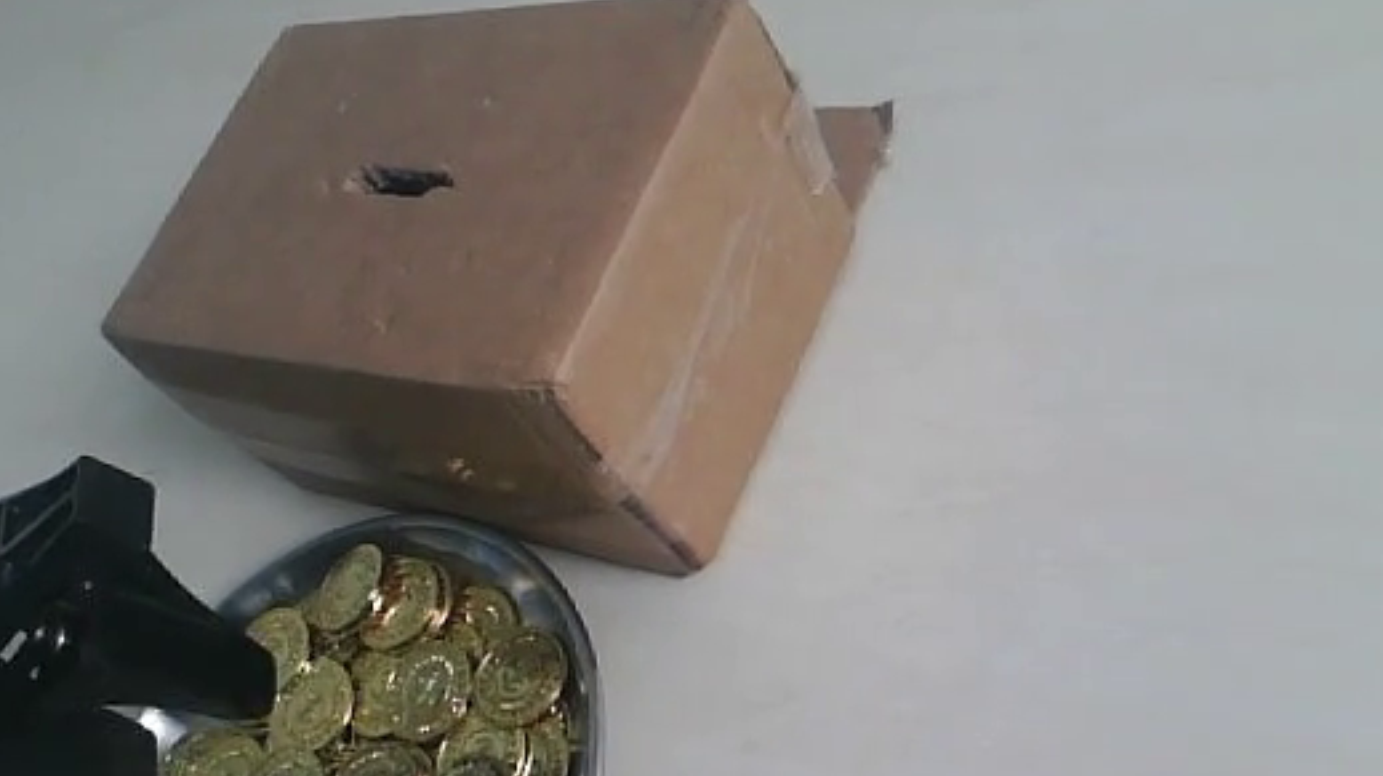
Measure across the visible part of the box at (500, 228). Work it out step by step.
True span ≈ 21.6 cm
Endpoints: (233, 110), (801, 361)
Span in the image = √((801 - 233)² + (361 - 110)²) = 621 px
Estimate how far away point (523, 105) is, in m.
0.387
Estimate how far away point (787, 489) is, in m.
0.413
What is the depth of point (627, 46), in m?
0.377
